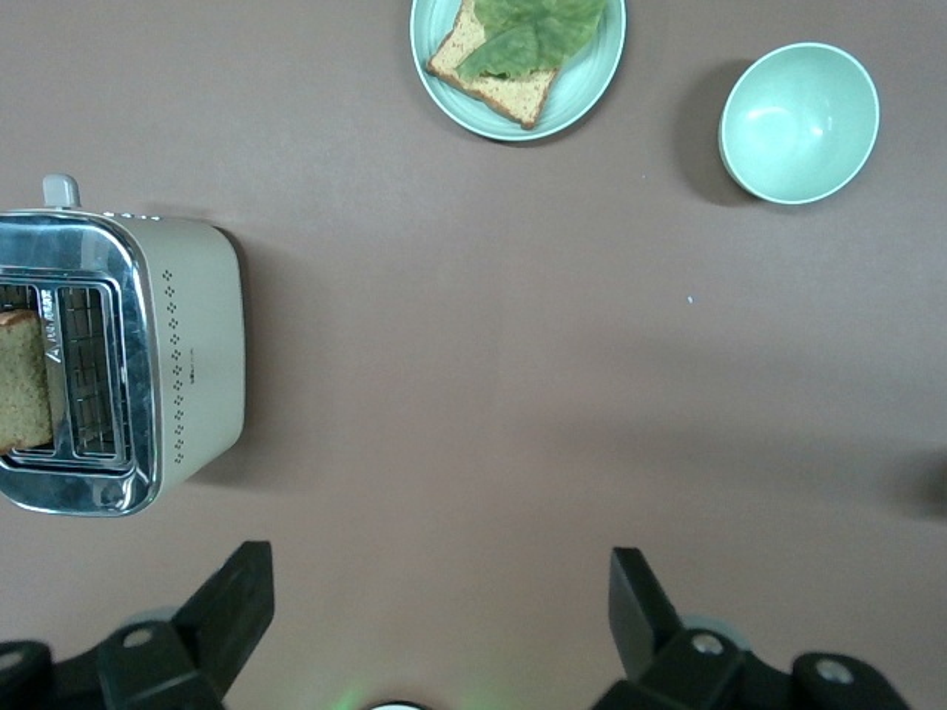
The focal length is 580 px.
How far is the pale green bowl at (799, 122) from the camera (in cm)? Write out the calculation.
True size ≈ 13.7 cm
Edge pixels: (731, 89), (868, 157)
Size in pixels = √((868 - 731)² + (157 - 89)²) = 153 px
Distance = focal length · true size / size in pixels = 580 · 13.7 / 153 = 51.9 cm
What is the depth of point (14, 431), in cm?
45.4
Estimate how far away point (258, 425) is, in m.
0.639
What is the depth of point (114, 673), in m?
0.094
